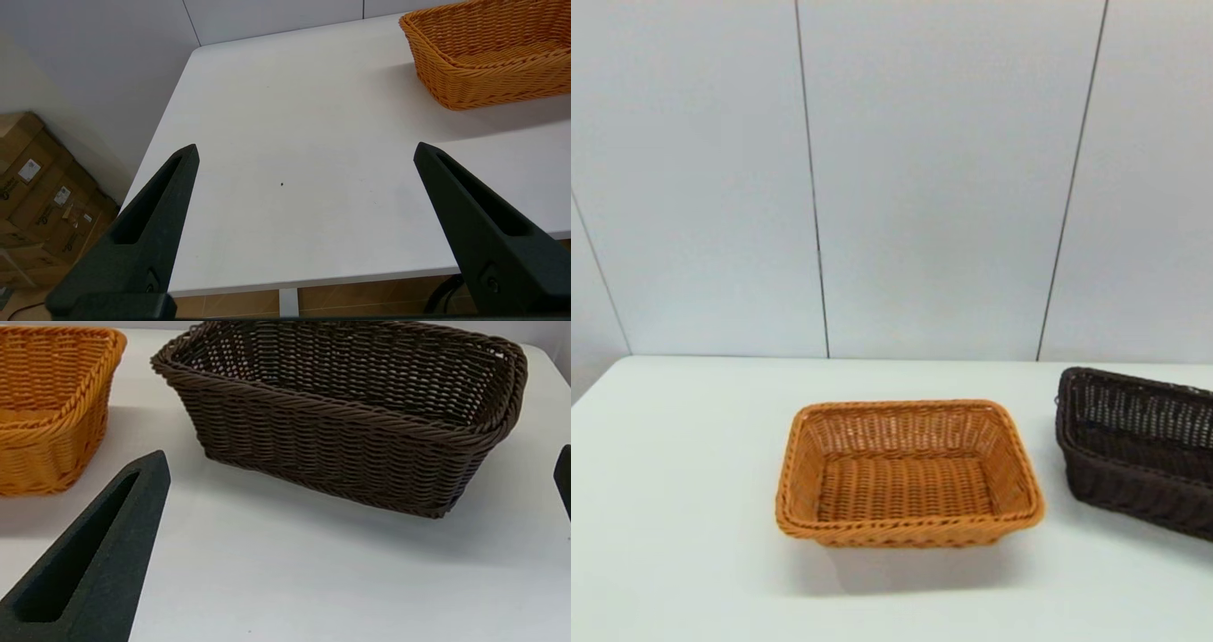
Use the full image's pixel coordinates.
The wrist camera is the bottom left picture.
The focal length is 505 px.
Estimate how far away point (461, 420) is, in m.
0.487
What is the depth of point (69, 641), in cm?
7.3
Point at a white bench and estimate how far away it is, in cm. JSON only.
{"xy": [299, 638], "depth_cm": 30.3}
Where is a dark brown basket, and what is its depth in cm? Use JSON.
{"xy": [344, 412], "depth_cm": 33.7}
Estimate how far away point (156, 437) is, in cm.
47.7
